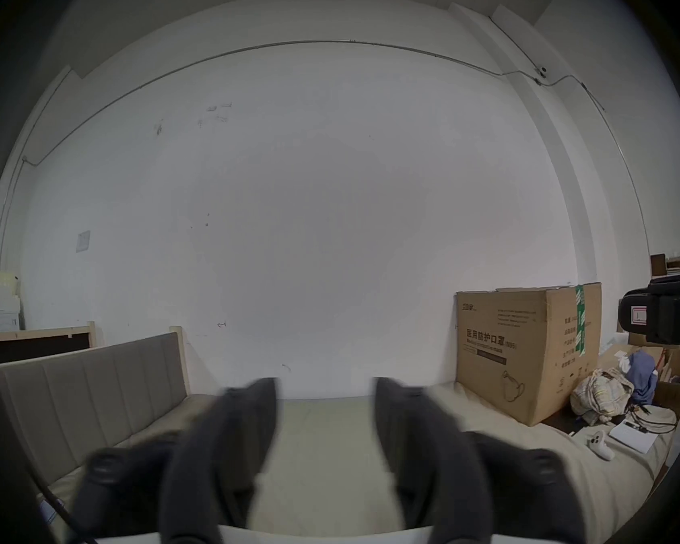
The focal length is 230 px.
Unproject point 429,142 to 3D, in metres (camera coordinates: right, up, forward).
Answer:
(0.590, 0.845, 1.281)

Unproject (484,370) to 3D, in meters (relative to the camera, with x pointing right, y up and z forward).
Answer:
(0.697, -0.458, 0.889)

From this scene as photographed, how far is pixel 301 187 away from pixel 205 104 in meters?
1.12

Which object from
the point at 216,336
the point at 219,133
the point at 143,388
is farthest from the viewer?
the point at 219,133

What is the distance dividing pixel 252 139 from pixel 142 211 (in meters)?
0.87

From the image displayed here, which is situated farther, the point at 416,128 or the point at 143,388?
the point at 416,128

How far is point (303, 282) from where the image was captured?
44.83 inches

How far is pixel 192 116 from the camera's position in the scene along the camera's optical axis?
3.923 ft

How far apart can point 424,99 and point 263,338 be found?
76.42 inches

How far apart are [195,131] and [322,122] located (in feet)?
2.91

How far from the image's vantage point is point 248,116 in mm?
1219

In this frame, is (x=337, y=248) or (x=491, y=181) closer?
(x=337, y=248)

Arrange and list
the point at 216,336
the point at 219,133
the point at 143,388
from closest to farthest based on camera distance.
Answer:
1. the point at 143,388
2. the point at 216,336
3. the point at 219,133

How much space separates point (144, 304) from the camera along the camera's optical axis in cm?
104.8

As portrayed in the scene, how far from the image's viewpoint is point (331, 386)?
109.1 cm

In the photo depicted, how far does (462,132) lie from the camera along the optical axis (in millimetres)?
1317

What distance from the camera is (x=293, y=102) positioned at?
125.0 cm

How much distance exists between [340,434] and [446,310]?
852 mm

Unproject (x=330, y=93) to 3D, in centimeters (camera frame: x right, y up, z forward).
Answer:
(-4.2, 124.1, 127.7)

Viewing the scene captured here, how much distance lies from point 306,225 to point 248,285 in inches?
17.07

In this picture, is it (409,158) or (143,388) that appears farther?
(409,158)

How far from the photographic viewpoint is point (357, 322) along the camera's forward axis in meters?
1.14

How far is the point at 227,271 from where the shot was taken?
1.11 m
